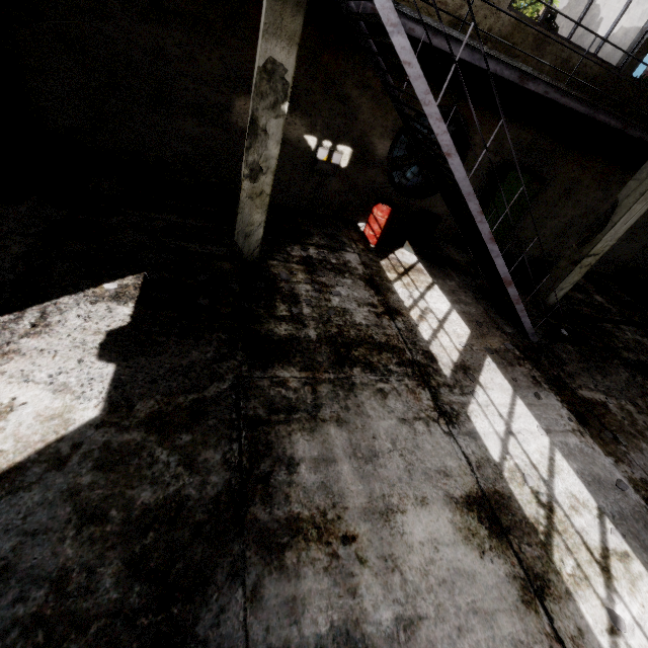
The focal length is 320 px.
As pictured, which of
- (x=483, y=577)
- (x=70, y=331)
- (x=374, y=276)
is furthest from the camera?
(x=374, y=276)

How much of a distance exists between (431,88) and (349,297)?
5.29 m

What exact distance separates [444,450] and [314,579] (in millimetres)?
2261

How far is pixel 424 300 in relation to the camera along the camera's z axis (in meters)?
7.00

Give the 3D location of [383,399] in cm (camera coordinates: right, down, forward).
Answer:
(83, 106, 455)

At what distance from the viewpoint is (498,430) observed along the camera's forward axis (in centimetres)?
477

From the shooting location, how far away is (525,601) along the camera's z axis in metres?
3.17

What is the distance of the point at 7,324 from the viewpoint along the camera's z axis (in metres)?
3.69

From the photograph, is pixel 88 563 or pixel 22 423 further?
pixel 22 423

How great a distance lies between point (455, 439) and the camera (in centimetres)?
440

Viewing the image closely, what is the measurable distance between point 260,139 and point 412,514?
525 centimetres

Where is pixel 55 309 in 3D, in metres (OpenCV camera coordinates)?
(-3.34, -0.18, 4.03)

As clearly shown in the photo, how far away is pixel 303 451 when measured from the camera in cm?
363

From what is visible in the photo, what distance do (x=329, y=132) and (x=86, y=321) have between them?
21.0 feet

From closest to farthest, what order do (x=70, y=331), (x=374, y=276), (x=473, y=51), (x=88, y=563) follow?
1. (x=88, y=563)
2. (x=70, y=331)
3. (x=473, y=51)
4. (x=374, y=276)

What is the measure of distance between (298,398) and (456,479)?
216 centimetres

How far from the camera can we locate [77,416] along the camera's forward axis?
3191 millimetres

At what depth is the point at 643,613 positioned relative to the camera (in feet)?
11.3

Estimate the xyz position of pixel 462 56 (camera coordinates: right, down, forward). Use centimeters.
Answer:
(212, -411, 498)

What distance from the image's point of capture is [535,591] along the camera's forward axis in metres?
3.26

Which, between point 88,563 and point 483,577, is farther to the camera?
point 483,577

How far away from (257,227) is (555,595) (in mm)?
6081
